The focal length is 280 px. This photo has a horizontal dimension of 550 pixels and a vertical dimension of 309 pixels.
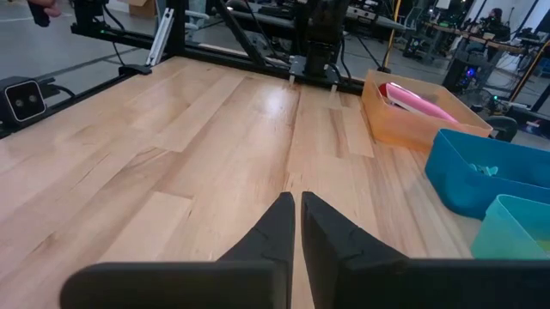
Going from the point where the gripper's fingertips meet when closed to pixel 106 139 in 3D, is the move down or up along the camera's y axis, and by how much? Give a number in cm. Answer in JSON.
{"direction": "up", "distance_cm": 4.1}

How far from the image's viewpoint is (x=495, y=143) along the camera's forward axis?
41.9 cm

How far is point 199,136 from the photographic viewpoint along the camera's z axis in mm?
404

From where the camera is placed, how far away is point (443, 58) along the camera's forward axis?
4.885 meters

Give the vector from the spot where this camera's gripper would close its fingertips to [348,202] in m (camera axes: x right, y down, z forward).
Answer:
(0.081, 0.038, 0.229)

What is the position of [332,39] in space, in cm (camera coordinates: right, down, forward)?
(13.7, -27.0, 64.2)

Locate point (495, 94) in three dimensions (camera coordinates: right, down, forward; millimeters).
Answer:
(3033, -840, 3753)

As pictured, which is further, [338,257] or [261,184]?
[261,184]

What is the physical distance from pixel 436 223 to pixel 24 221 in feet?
1.387

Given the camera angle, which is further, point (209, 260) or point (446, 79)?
point (446, 79)

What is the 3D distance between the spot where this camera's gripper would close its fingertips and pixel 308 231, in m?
0.022

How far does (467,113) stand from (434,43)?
16.937ft

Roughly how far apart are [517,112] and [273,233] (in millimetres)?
4853

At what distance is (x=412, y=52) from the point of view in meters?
5.103

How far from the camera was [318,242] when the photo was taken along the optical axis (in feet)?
0.251

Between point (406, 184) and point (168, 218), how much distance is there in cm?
31.8

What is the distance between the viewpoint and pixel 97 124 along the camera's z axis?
385 mm

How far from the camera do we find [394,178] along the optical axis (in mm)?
405

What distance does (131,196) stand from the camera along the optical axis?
0.284 m

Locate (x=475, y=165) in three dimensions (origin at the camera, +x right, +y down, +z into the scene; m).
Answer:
(0.320, 0.014, 0.435)

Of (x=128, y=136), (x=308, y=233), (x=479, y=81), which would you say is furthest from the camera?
(x=479, y=81)

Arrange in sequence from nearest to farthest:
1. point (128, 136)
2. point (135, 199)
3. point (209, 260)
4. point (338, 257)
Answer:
point (338, 257)
point (209, 260)
point (135, 199)
point (128, 136)

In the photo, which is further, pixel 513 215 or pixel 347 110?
pixel 347 110

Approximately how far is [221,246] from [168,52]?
613 millimetres

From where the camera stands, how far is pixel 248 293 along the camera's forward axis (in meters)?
0.036

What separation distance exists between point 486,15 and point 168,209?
588.4 cm

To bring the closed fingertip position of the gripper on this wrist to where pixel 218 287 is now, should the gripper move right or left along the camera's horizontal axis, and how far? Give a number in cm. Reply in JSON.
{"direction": "left", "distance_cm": 1.7}
